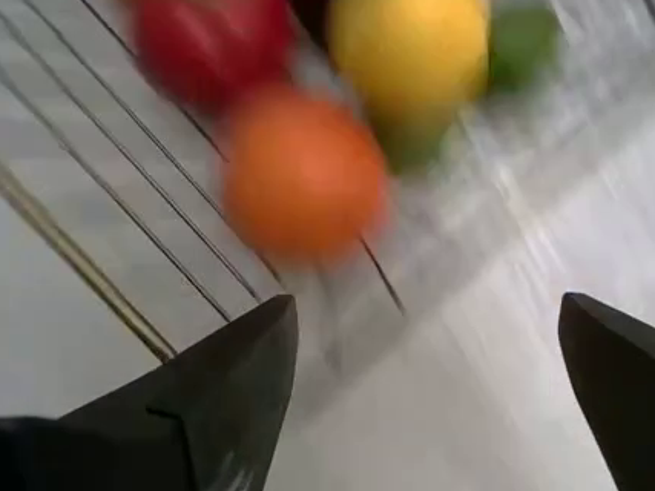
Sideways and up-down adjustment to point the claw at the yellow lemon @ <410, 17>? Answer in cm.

0.2 centimeters to the left, 6.6 centimeters up

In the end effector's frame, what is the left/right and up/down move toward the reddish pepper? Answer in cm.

7.9 centimeters to the left, 6.1 centimeters up

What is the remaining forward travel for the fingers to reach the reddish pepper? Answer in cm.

11.9 centimeters

